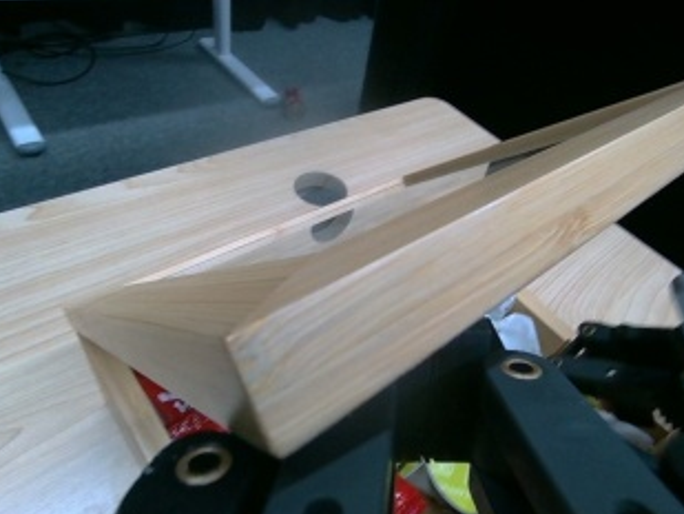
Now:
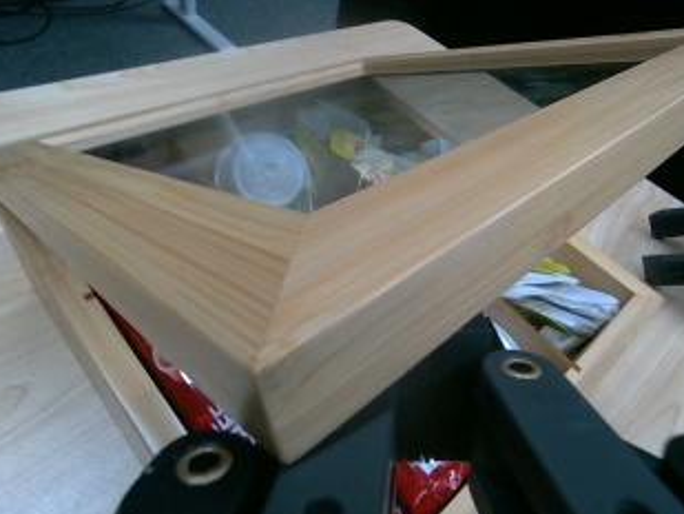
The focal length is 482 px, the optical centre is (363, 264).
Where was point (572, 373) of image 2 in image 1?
out of view
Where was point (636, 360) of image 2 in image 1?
hidden
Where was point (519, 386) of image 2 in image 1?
on the gripper
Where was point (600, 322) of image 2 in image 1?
hidden
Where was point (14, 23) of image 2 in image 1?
[61, 64]
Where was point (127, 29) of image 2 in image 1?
[164, 69]
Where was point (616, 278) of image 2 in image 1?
hidden
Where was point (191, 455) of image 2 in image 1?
on the gripper
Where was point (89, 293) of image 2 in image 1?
hidden
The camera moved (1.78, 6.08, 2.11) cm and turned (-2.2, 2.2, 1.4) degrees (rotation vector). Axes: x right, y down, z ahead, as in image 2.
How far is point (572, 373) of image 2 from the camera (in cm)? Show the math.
In image 1: out of view, so can't triangulate
Estimated depth: about 20.1 cm
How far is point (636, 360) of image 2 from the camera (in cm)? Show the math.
In image 1: hidden, so can't triangulate
Estimated depth: about 31.4 cm
